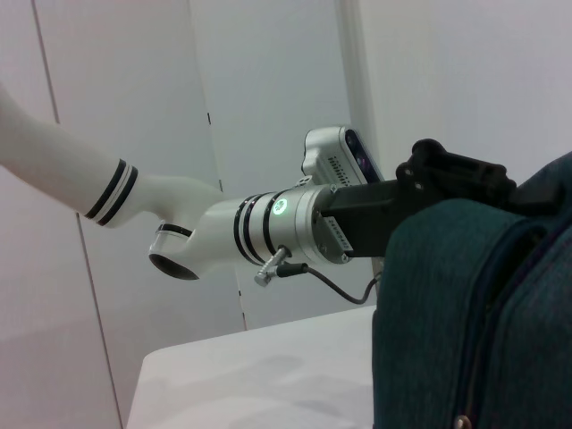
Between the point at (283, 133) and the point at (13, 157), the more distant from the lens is the point at (283, 133).
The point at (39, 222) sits 1.3 m from the camera.
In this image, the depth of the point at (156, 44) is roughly 1.4 m.
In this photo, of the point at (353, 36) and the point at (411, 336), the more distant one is the point at (353, 36).
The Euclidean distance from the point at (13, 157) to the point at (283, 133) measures 1.1 m.
